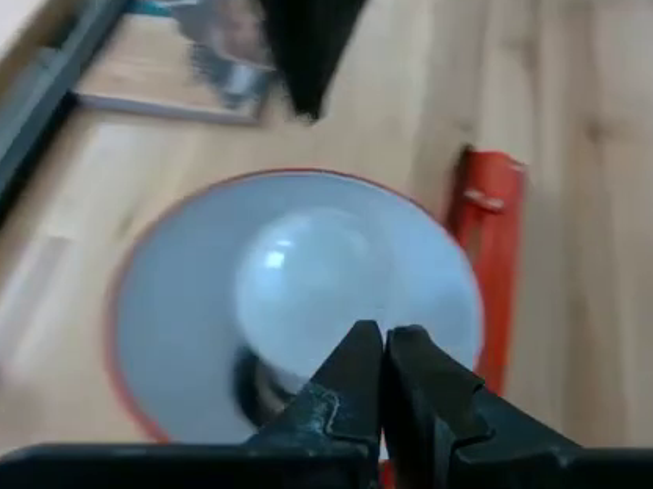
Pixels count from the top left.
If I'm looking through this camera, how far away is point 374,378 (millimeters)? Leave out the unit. 76
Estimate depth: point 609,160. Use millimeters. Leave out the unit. 345
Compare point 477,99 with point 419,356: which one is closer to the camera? point 419,356
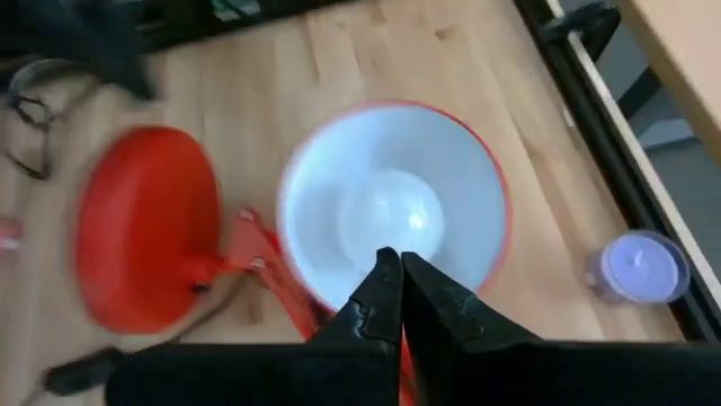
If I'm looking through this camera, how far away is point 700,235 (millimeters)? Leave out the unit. 310
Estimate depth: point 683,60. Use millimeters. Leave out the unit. 375
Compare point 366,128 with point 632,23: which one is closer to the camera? point 366,128
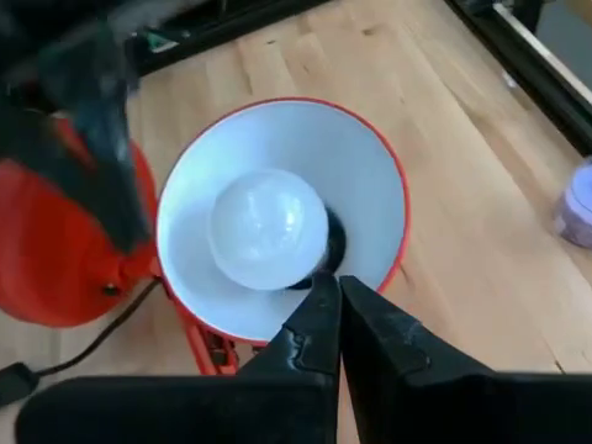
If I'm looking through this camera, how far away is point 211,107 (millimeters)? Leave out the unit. 435
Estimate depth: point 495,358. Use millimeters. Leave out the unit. 251
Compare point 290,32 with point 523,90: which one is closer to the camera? point 523,90
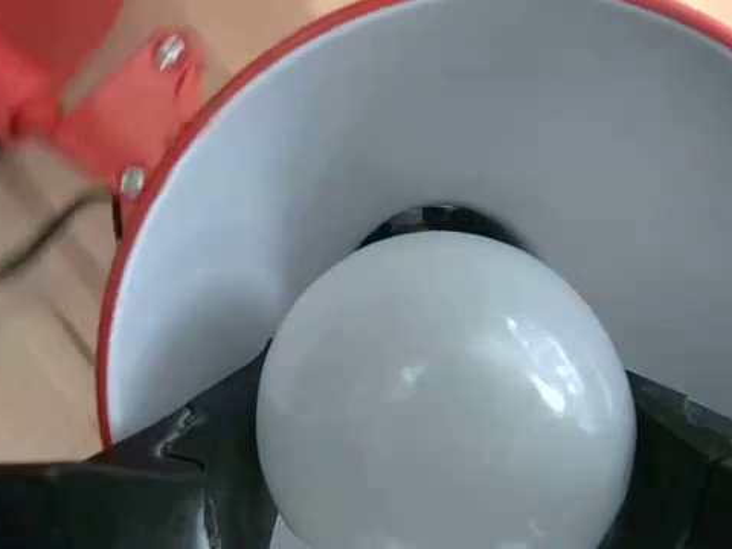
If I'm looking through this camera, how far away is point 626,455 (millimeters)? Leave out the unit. 69
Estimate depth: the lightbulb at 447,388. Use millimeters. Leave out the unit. 68
